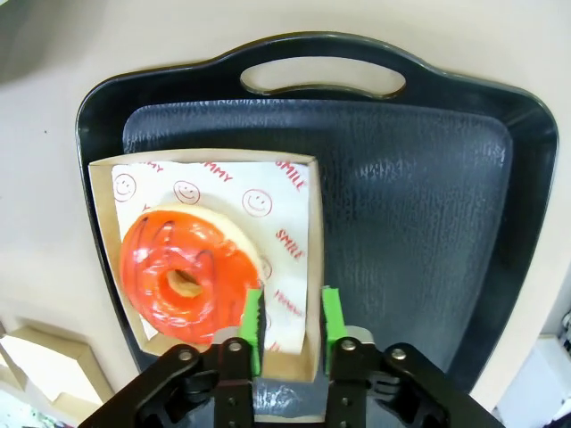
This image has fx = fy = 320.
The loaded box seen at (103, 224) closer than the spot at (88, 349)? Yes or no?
Yes.
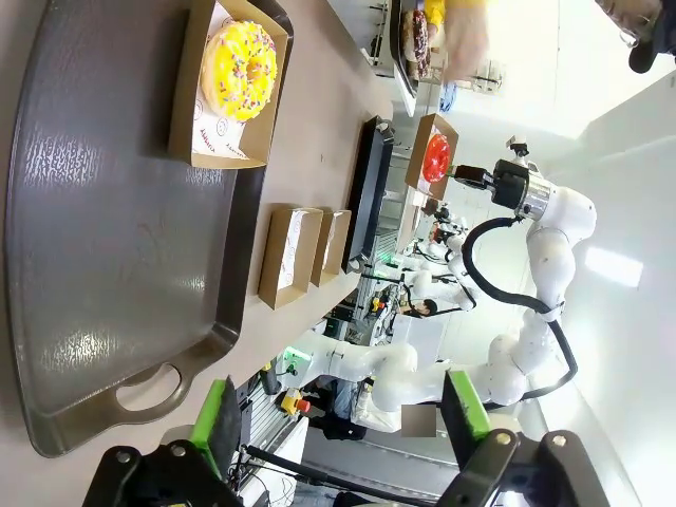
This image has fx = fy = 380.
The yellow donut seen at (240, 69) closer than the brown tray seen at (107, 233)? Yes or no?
No.
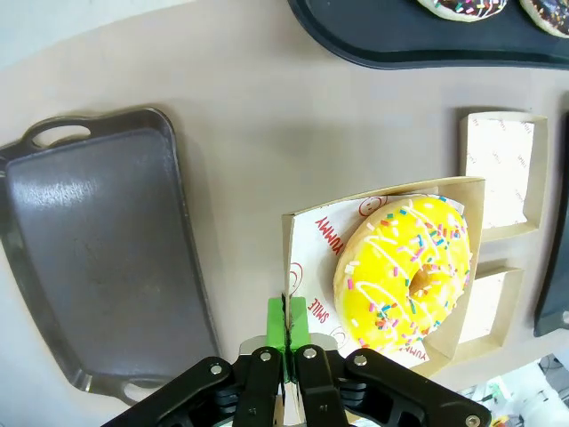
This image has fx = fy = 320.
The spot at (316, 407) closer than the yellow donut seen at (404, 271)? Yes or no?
Yes.
